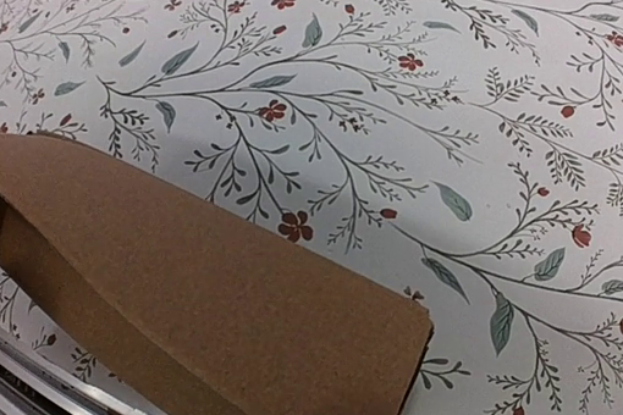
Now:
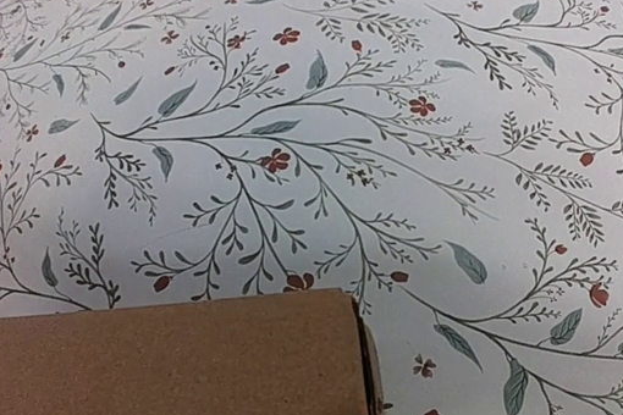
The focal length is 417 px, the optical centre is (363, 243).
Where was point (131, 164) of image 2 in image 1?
[135, 118]
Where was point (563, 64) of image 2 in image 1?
[546, 26]
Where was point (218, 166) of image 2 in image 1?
[218, 117]
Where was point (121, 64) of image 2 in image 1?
[126, 30]
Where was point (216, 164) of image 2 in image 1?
[217, 115]
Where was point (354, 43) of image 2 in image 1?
[348, 7]
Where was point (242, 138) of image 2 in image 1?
[241, 92]
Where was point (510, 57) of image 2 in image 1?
[494, 20]
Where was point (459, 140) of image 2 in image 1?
[445, 92]
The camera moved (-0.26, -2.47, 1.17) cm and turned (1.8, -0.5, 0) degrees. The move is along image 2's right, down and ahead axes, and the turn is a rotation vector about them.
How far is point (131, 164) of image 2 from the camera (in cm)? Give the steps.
In image 1: (135, 118)
Lens distortion: too large to triangulate
Estimated depth ≈ 22.8 cm
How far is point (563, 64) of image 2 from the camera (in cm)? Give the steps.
In image 1: (546, 26)
Lens distortion: too large to triangulate
Estimated depth ≈ 23.7 cm
